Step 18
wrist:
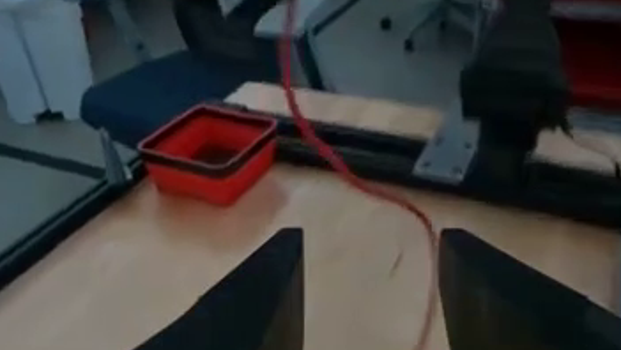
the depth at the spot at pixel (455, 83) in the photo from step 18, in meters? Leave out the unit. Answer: 2.62
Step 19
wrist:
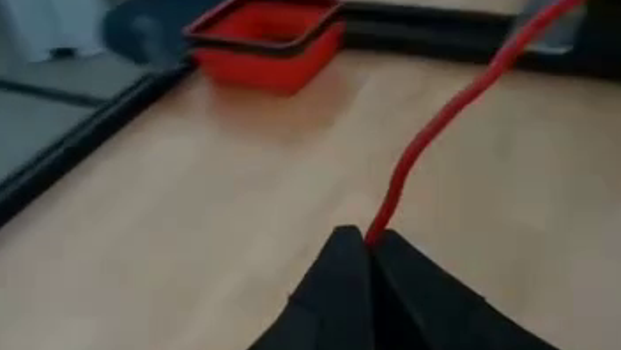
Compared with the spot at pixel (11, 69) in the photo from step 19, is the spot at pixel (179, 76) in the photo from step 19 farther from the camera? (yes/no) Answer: No
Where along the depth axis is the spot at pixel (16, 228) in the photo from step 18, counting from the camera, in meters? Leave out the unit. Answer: 1.88
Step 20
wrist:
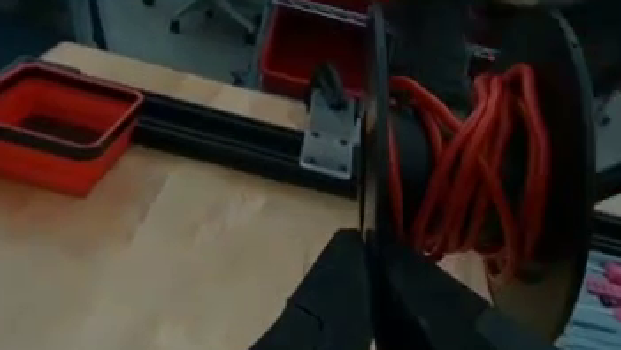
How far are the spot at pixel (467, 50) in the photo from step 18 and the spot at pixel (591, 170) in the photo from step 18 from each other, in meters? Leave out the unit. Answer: 2.57
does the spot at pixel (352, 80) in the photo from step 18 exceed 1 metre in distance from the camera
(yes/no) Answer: Yes
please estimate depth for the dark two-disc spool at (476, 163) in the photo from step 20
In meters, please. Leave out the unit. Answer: 0.12
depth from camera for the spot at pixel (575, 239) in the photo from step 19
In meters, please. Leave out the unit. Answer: 0.34
